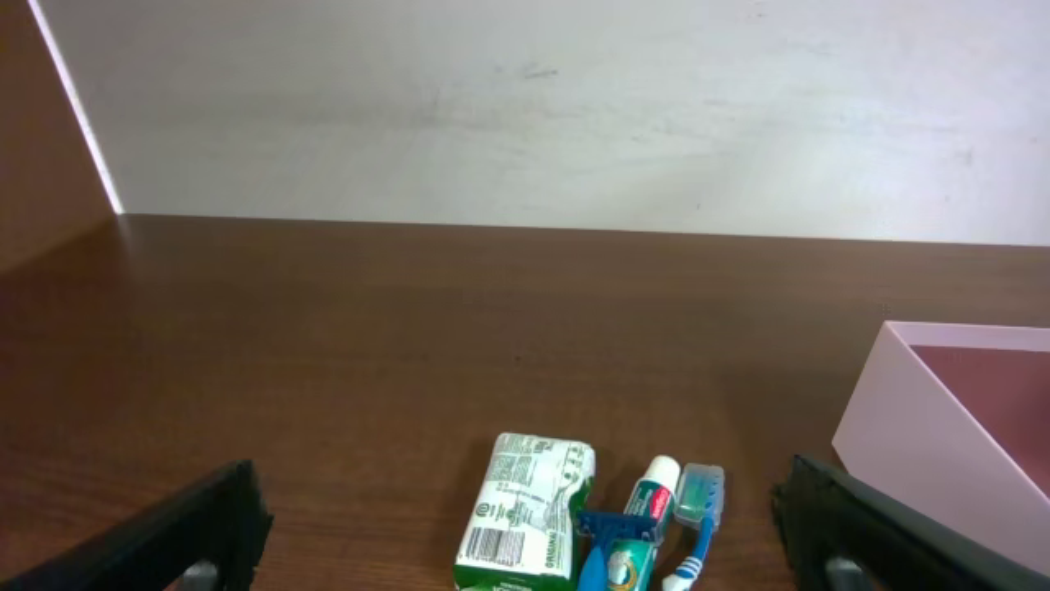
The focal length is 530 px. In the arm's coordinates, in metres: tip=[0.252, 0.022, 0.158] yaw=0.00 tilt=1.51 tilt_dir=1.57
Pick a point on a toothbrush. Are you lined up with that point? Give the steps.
Toothbrush: pixel (701, 485)
Where the gripper would land if lowered vertically: below the picture
Error right in the picture ≈ 0.097 m
Error up in the picture ≈ 0.131 m
Picture right, in the arm's axes = (cos(yaw), sin(yaw)) = (cos(0.00), sin(0.00)) = (1.000, 0.000)
Picture up, in the arm's axes = (-sin(yaw), cos(yaw)) = (0.000, 1.000)
Move = error right × picture right + error up × picture up = 0.097 × (1.000, 0.000) + 0.131 × (0.000, 1.000) = (0.097, 0.131) m
Goal = tip + move = (0.252, 0.022) + (0.097, 0.131) = (0.349, 0.153) m
Length of the move = √(0.097² + 0.131²) = 0.163 m
Lined up (within 0.02 m)? 0.163 ≥ 0.02, so no
